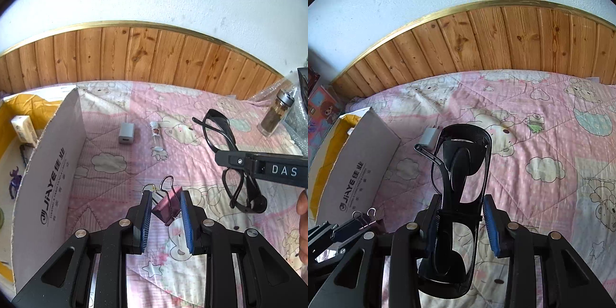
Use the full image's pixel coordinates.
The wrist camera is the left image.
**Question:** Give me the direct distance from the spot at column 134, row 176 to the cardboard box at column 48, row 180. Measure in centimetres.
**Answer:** Approximately 15 centimetres

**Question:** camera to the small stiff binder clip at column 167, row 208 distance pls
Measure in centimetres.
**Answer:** Approximately 12 centimetres

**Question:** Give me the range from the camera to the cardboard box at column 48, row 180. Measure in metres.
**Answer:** Approximately 0.14 metres

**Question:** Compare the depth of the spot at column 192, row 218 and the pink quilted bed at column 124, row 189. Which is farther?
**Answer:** The pink quilted bed at column 124, row 189

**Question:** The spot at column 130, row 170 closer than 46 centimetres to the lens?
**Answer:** Yes

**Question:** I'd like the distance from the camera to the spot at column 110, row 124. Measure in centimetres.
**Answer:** Approximately 33 centimetres

